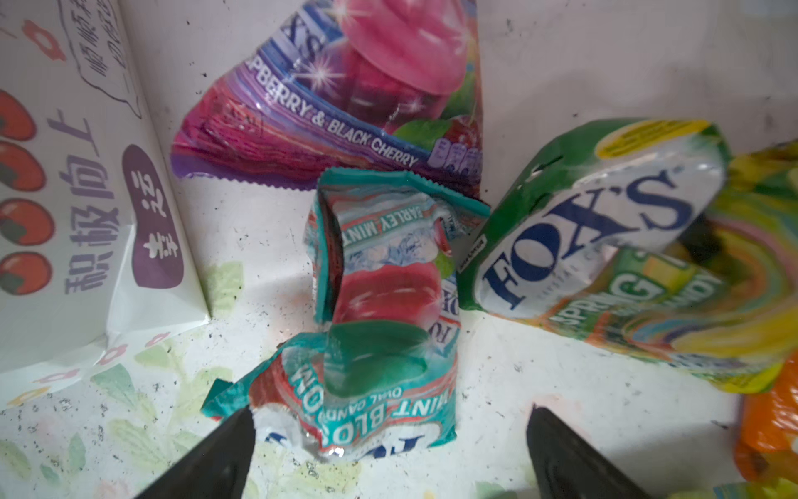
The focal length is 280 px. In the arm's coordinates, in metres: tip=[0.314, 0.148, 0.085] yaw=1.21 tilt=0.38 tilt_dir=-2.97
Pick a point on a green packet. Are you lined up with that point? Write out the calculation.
Green packet: pixel (596, 216)
Spot straight below the gripper: (397, 389)
Offset right in the image ≈ 0.063 m
Offset up in the image ≈ 0.065 m
Image right, in the arm's axes = (cos(yaw), sin(yaw)) = (cos(1.21), sin(1.21)) = (0.353, 0.936)
Image up, in the arm's axes = (-sin(yaw), cos(yaw)) = (-0.936, 0.353)
Move = offset right × image right + offset up × image up = 0.063 × (0.353, 0.936) + 0.065 × (-0.936, 0.353) = (-0.039, 0.082) m
New position = tip + move = (0.314, 0.148) + (-0.039, 0.082) = (0.275, 0.230) m
Distance to move = √((-0.039)² + 0.082²) = 0.091 m
Lined up (within 0.02 m)? 0.091 ≥ 0.02, so no
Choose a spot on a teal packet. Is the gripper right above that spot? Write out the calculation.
Teal packet: pixel (381, 324)
Spot straight below the gripper: (397, 389)
Offset right in the image ≈ -0.005 m
Offset up in the image ≈ 0.029 m
Image right, in the arm's axes = (cos(yaw), sin(yaw)) = (cos(1.21), sin(1.21)) = (0.353, 0.936)
Image up, in the arm's axes = (-sin(yaw), cos(yaw)) = (-0.936, 0.353)
Move = offset right × image right + offset up × image up = -0.005 × (0.353, 0.936) + 0.029 × (-0.936, 0.353) = (-0.029, 0.006) m
New position = tip + move = (0.314, 0.148) + (-0.029, 0.006) = (0.285, 0.154) m
Distance to move = √((-0.029)² + 0.006²) = 0.030 m
Lined up (within 0.02 m)? 0.030 ≥ 0.02, so no
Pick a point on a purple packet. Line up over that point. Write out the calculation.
Purple packet: pixel (345, 99)
Spot straight below the gripper: (397, 389)
Offset right in the image ≈ -0.016 m
Offset up in the image ≈ 0.100 m
Image right, in the arm's axes = (cos(yaw), sin(yaw)) = (cos(1.21), sin(1.21)) = (0.353, 0.936)
Image up, in the arm's axes = (-sin(yaw), cos(yaw)) = (-0.936, 0.353)
Move = offset right × image right + offset up × image up = -0.016 × (0.353, 0.936) + 0.100 × (-0.936, 0.353) = (-0.099, 0.020) m
New position = tip + move = (0.314, 0.148) + (-0.099, 0.020) = (0.215, 0.168) m
Distance to move = √((-0.099)² + 0.020²) = 0.101 m
Lined up before the move (within 0.02 m)? 0.101 ≥ 0.02, so no
